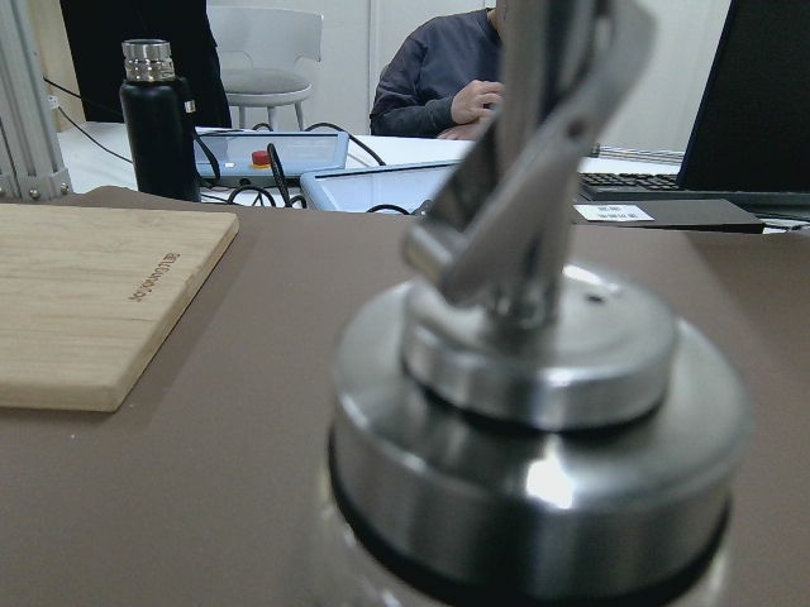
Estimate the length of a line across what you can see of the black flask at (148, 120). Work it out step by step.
Real size ≈ 7.3 cm
Edges: (124, 122), (191, 118)
Size in the image = √((191 - 124)² + (122 - 118)²) = 67 px
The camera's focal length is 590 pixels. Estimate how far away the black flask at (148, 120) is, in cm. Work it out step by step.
Depth = focal length × real size / size in the image = 590 × 7.3 / 67 = 64.3 cm
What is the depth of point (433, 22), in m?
1.38
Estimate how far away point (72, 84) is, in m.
1.18
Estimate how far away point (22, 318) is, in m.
0.34
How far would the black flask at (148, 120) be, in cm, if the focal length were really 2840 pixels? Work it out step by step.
Depth = focal length × real size / size in the image = 2840 × 7.3 / 67 = 309.4 cm
